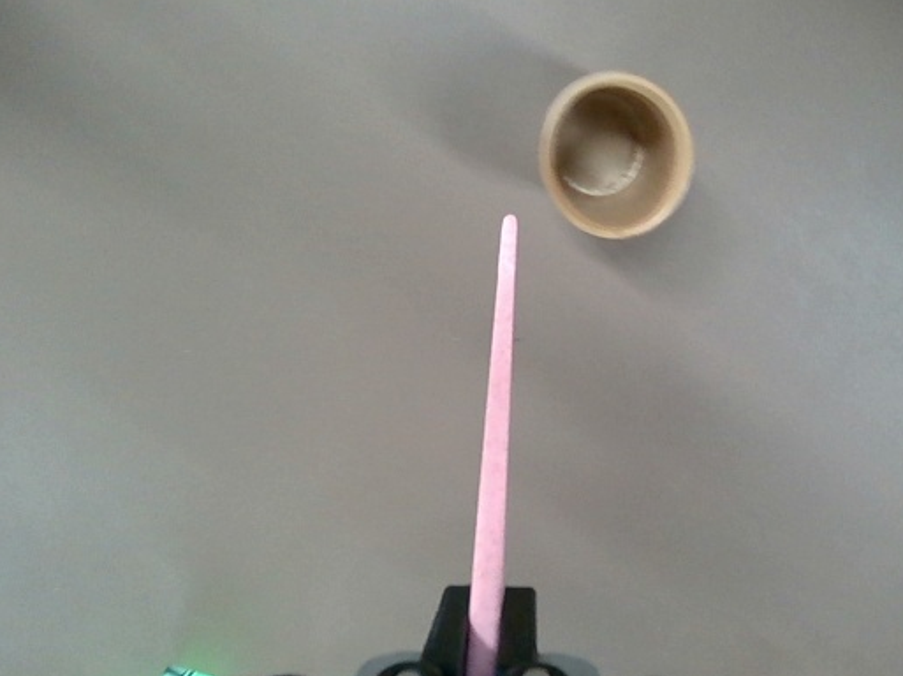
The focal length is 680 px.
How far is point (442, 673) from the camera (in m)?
0.122
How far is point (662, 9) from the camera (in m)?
0.438
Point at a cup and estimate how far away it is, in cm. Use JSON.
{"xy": [616, 145], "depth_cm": 46.1}
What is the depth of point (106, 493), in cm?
57.6
